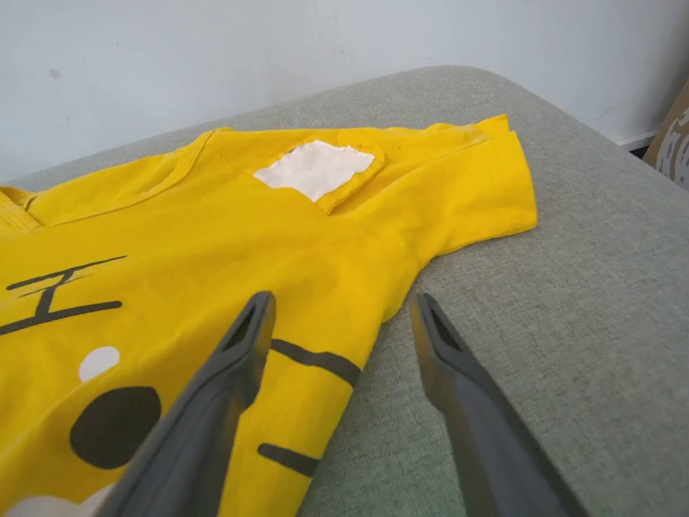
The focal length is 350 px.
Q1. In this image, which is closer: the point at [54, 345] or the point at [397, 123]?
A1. the point at [54, 345]

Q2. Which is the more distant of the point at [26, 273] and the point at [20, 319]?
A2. the point at [26, 273]

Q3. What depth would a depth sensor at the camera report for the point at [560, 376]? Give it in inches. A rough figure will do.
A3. 5 inches

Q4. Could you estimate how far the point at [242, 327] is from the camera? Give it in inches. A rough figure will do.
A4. 4 inches

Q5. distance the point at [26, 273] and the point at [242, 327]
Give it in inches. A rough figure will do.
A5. 7 inches

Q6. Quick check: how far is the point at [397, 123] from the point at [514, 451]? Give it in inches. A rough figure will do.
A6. 10 inches

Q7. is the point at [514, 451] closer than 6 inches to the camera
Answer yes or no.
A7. yes

